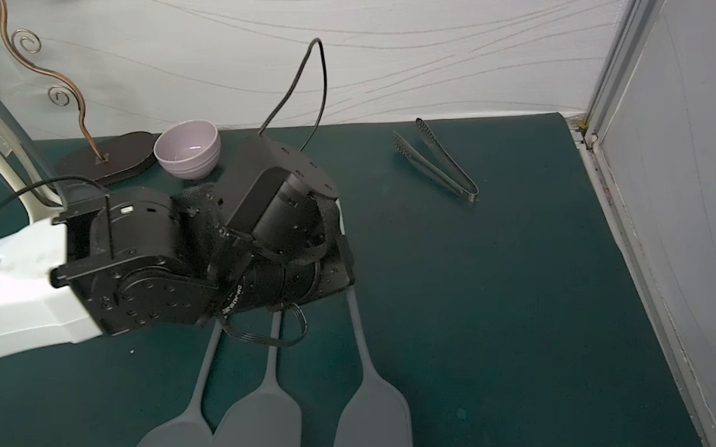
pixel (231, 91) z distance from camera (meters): 0.772
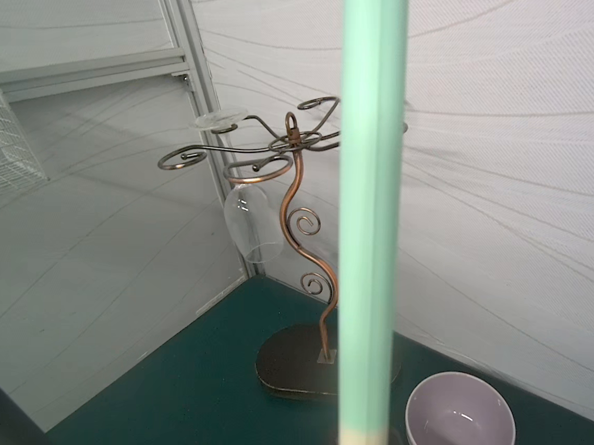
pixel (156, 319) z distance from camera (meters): 0.666
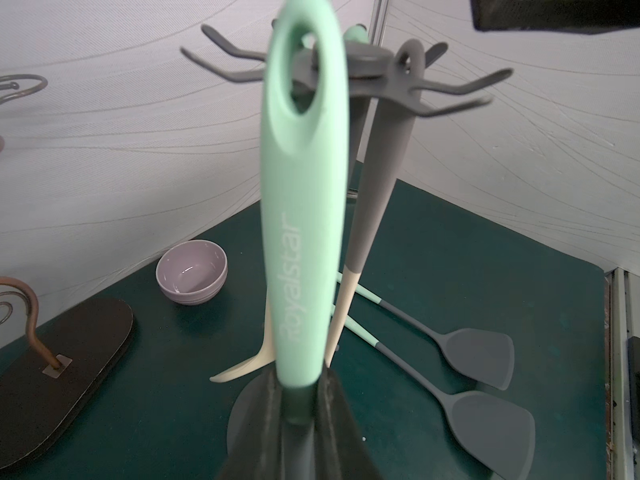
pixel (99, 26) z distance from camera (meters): 0.303
